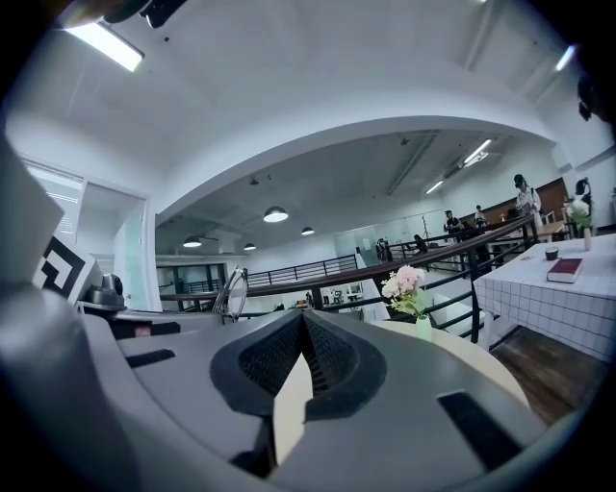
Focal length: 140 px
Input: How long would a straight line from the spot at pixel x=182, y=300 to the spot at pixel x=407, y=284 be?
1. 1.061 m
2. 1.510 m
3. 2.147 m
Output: 3
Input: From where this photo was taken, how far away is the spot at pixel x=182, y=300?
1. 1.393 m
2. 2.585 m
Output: 1
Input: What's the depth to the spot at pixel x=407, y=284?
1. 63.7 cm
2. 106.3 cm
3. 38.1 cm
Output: 3
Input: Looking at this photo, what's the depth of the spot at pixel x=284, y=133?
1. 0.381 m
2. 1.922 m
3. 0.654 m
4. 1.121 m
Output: 4
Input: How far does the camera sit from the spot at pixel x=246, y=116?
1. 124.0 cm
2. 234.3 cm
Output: 1
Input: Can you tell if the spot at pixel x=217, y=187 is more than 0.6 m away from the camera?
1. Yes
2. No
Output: 1
